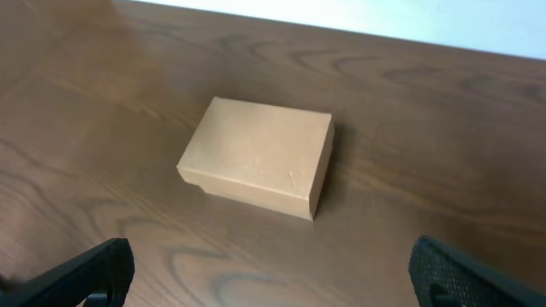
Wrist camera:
| real distance point (118,138) to point (445,117) (cm) | 63.2 |
| point (118,138)-point (451,81) closer to camera | point (451,81) |
| point (64,113) distance from viewpoint (cm) | 68.9 |
| Euclidean distance point (371,221) to point (446,123) (cm) | 21.6 |
| nearer the camera, point (446,123) or point (258,287) | point (258,287) |
| point (445,117) depth from viewpoint (cm) | 50.0 |
| spatial distance point (451,81) to point (64,113) (cm) | 83.8 |
